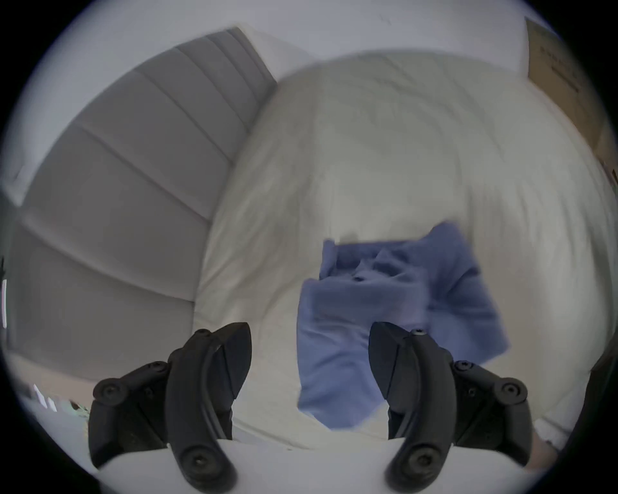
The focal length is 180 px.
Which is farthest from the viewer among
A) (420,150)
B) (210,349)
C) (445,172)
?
(420,150)

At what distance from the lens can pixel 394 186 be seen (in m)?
0.23

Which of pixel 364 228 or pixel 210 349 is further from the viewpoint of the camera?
pixel 364 228

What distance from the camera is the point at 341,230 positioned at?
23.4 centimetres

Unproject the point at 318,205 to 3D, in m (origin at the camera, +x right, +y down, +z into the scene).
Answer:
(0.014, -0.061, 0.262)

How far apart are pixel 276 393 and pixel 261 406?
0.119ft

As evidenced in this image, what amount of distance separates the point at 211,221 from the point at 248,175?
128 mm

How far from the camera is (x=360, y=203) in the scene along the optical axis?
0.24m

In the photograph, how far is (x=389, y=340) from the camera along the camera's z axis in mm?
83

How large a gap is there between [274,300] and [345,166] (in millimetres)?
229

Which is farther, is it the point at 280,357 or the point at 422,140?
the point at 422,140

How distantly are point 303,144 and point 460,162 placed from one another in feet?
0.95

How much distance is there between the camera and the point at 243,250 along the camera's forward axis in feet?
0.94

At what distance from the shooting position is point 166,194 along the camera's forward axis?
233 mm

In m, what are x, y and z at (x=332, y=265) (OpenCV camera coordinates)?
(0.027, 0.021, 0.215)

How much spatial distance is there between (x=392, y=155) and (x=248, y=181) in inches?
11.06

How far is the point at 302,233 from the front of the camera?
256mm

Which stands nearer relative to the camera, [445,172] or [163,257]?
[445,172]

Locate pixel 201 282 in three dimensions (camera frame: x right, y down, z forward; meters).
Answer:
(-0.202, 0.065, 0.301)

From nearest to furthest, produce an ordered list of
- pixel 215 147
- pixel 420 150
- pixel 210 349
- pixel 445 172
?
pixel 210 349, pixel 445 172, pixel 420 150, pixel 215 147

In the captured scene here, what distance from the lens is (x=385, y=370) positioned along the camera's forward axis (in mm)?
79

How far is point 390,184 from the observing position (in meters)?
0.23

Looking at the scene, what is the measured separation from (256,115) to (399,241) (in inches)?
21.85
